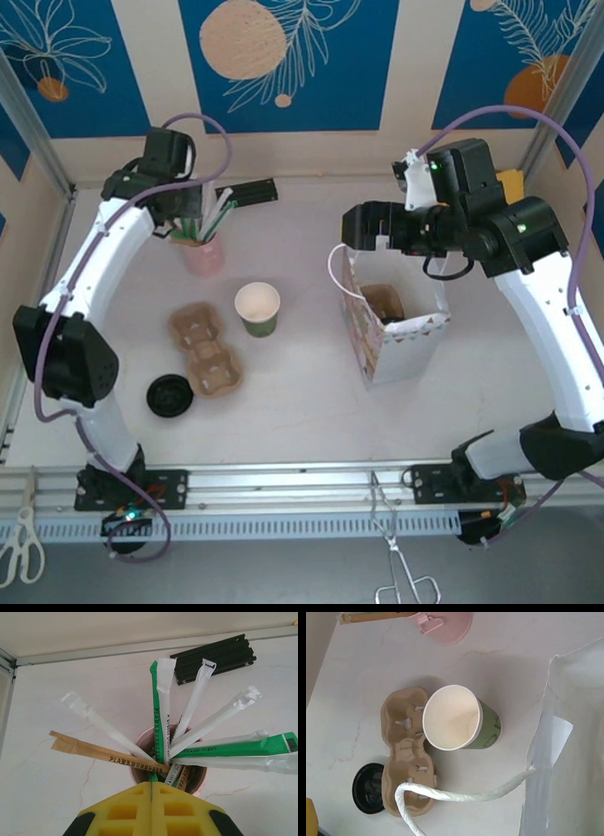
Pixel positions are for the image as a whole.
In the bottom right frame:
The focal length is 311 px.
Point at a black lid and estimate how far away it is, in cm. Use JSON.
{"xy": [364, 786], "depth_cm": 57.9}
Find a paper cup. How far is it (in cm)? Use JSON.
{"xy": [455, 721], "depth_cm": 48.4}
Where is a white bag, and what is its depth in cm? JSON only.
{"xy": [585, 696], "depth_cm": 27.4}
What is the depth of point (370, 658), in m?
0.676
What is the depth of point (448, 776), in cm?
51.4
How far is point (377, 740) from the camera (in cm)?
61.0
